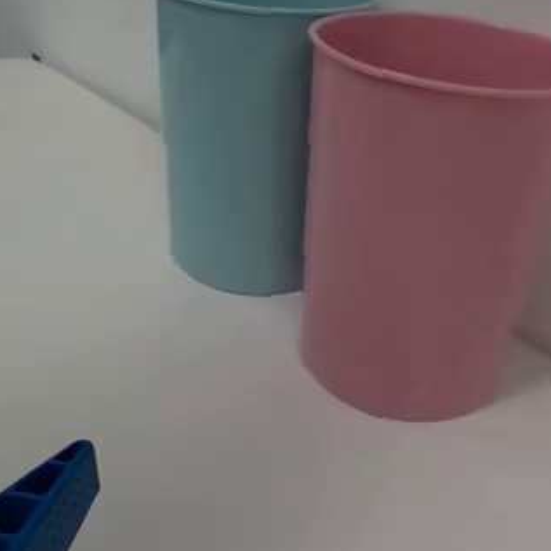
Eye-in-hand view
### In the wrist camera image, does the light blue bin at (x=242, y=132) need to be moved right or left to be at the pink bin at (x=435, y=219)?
right

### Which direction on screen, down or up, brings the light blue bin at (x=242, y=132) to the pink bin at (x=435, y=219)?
down

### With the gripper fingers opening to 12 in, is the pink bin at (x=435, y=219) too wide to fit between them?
no

